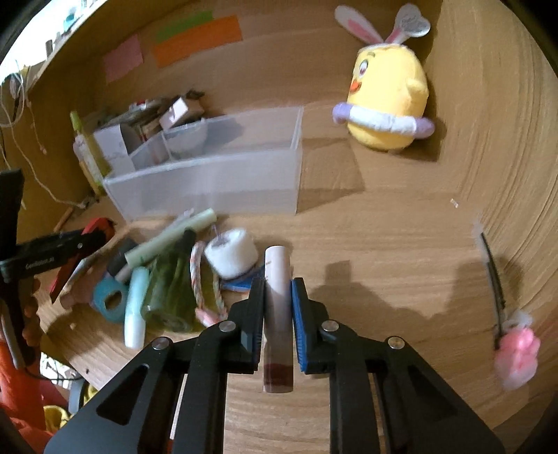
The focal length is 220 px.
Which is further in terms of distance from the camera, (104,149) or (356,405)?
(104,149)

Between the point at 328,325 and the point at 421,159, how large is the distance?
1.057ft

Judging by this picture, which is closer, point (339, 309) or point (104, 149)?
point (339, 309)

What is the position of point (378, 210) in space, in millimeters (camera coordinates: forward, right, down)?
(205, 108, -23)

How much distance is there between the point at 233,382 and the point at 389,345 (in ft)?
0.342

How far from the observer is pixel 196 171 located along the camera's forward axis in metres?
0.195

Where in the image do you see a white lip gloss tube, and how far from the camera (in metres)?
(277, 300), 0.103 metres

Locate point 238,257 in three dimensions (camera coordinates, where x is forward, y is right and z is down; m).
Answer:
(0.157, -0.027, 0.018)

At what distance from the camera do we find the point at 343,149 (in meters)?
0.312

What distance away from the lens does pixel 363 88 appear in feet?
0.754

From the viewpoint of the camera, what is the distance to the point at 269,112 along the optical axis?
11.12 inches

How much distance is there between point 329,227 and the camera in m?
0.201

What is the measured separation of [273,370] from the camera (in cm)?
8.2

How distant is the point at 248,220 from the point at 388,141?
8.71 inches

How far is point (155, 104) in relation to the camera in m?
0.330

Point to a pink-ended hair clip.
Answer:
[516, 356]

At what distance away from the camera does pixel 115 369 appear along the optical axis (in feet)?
0.393

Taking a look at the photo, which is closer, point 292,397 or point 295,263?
point 292,397

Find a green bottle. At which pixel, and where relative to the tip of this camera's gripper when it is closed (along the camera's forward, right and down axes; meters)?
[171, 290], offset (0.005, -0.073, 0.004)

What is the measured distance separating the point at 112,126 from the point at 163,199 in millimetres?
254

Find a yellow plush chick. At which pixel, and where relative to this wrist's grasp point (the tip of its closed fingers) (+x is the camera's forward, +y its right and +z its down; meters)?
(387, 91), offset (0.077, 0.144, -0.218)
